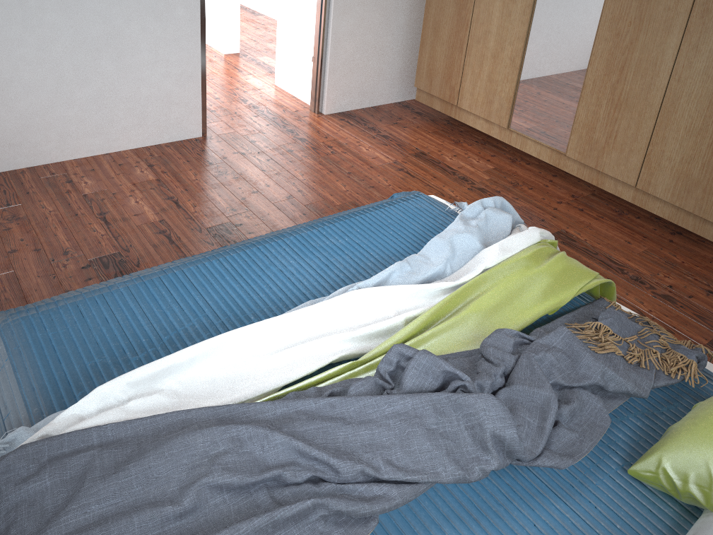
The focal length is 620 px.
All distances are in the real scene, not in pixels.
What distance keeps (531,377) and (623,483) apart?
314 mm

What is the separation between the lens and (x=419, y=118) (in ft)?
14.5

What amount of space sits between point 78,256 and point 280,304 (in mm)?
1138

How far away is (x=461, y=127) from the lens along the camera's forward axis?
435 centimetres

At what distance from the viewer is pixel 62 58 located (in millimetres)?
3071

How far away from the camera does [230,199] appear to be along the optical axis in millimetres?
3193

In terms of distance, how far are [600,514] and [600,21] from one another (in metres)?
2.50

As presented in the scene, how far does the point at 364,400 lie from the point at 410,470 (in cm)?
20

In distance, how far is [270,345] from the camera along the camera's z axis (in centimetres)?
184

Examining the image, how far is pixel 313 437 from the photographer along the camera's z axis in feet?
4.83

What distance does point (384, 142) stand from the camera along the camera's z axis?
13.1 ft

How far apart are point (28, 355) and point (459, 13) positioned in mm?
3167

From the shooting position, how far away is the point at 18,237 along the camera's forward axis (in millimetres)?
2744

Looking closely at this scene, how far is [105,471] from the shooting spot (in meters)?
1.36

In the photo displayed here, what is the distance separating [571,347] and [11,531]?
55.3 inches

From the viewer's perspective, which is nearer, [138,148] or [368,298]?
[368,298]

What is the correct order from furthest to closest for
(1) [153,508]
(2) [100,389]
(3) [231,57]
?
1. (3) [231,57]
2. (2) [100,389]
3. (1) [153,508]

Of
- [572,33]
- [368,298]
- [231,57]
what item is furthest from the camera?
[231,57]

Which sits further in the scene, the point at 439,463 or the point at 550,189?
the point at 550,189

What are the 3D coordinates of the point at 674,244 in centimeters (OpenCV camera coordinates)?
(165, -12, 324)

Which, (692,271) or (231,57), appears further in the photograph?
(231,57)

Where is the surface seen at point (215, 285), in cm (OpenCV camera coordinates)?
(-47, 6, 211)

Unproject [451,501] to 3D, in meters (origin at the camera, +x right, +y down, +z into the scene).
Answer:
(0.22, 0.53, 1.54)
